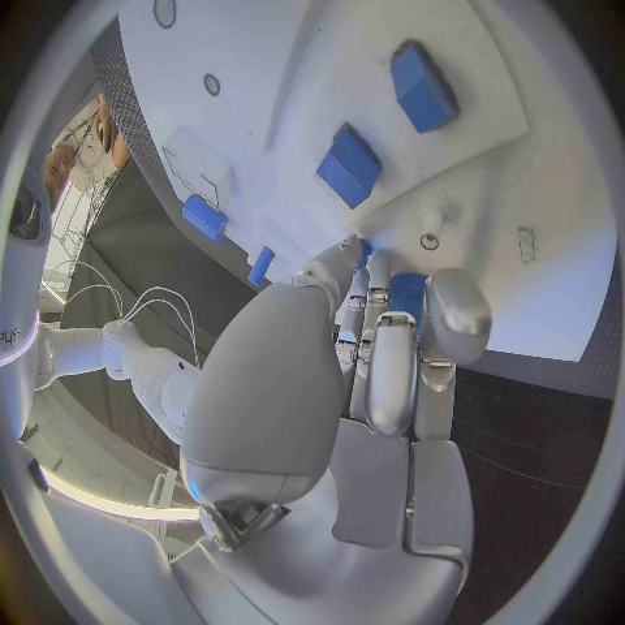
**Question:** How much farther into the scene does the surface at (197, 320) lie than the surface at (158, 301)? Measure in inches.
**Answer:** 8.4

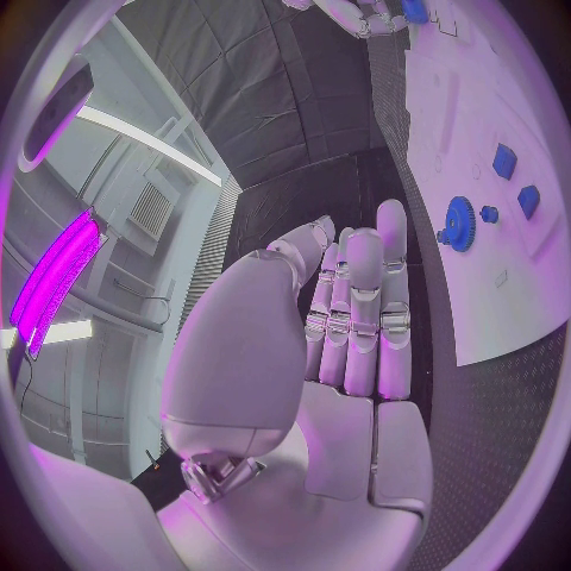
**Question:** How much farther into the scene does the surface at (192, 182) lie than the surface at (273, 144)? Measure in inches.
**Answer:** 42.9

